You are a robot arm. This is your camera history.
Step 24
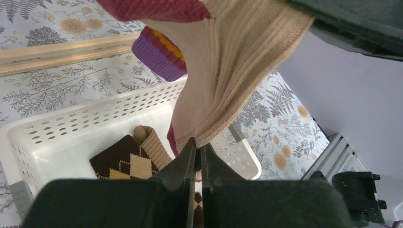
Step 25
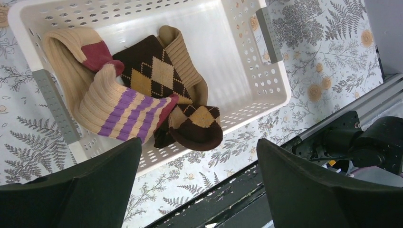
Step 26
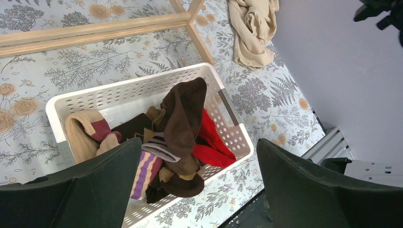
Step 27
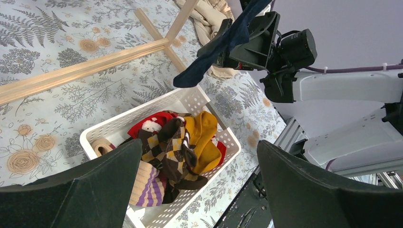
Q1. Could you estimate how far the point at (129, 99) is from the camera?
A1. The distance from the camera to the point at (129, 99) is 48.8 centimetres.

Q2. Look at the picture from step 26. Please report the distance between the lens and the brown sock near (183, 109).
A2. The camera sees the brown sock near (183, 109) at a depth of 35.1 centimetres.

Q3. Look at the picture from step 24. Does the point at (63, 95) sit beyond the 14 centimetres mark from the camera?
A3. yes

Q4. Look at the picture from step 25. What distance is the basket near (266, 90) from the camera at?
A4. The camera sees the basket near (266, 90) at a depth of 34.1 centimetres.

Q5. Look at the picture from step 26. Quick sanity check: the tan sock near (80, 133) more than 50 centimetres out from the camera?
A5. no

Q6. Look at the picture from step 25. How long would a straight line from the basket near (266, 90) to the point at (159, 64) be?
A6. The distance of the basket near (266, 90) from the point at (159, 64) is about 17.8 centimetres.

